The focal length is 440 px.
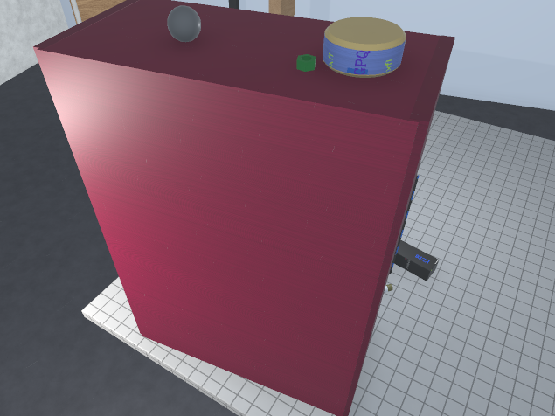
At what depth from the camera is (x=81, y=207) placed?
7.233 ft

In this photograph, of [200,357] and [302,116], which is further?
[200,357]

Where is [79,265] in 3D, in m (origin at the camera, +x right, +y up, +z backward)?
(-0.876, -0.254, -1.917)

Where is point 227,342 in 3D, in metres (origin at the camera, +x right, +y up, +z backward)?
(-0.092, -0.248, -0.805)

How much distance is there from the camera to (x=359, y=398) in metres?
0.847

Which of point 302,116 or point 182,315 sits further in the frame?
point 182,315

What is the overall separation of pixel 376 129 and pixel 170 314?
571mm

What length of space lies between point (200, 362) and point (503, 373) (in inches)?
24.18

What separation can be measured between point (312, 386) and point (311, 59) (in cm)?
57.2

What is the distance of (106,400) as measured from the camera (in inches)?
57.69

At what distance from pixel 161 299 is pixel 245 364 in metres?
0.205

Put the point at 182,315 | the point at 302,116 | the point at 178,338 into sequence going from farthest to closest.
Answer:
the point at 178,338 > the point at 182,315 > the point at 302,116

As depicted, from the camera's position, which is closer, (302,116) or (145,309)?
(302,116)

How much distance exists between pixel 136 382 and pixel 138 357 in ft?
0.325

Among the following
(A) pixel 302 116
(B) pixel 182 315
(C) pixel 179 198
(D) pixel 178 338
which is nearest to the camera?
(A) pixel 302 116

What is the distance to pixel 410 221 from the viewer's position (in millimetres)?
1222

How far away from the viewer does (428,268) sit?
41.13 inches

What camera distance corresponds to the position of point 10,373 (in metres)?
1.533

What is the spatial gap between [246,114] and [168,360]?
63.2cm

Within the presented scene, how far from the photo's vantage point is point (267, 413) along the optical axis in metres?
0.821

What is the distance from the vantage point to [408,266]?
3.534ft

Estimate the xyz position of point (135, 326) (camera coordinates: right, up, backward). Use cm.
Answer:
(-31.7, -26.3, -96.1)

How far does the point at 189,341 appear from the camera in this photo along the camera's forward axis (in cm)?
86.7
